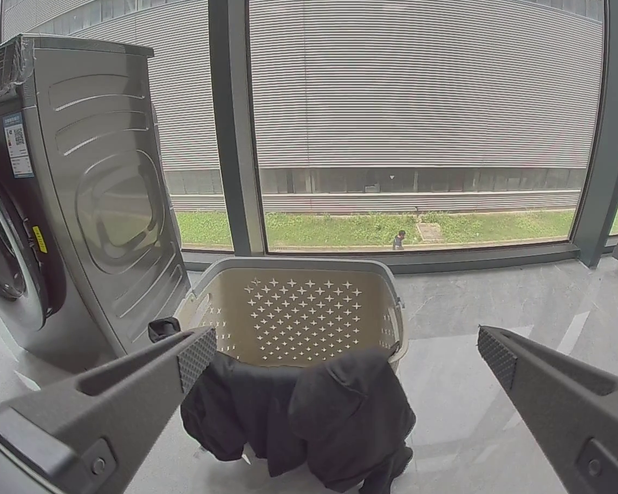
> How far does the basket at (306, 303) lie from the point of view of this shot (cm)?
64.7 cm
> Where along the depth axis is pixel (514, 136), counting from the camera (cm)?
83.1 cm
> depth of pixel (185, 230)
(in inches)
46.6 in
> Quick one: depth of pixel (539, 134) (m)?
0.812 m
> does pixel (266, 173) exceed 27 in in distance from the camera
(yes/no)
yes
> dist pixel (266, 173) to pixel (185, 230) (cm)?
46.4 cm
